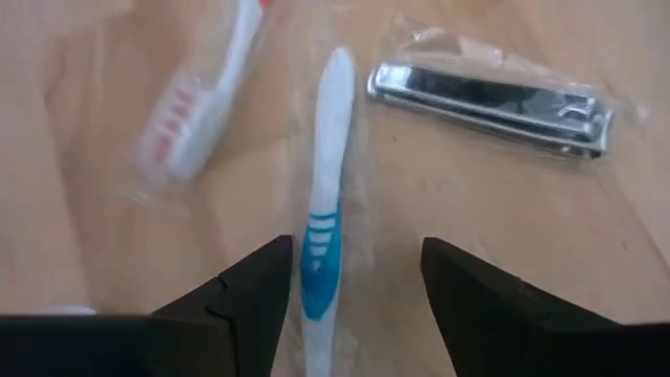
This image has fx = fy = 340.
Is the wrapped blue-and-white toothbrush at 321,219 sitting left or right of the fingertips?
left

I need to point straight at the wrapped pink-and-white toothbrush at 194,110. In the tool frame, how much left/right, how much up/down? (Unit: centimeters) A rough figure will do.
left 6, then up 4

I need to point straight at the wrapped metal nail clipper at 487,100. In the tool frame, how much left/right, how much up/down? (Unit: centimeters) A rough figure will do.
right 4, then up 4

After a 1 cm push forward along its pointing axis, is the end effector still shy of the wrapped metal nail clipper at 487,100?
Yes

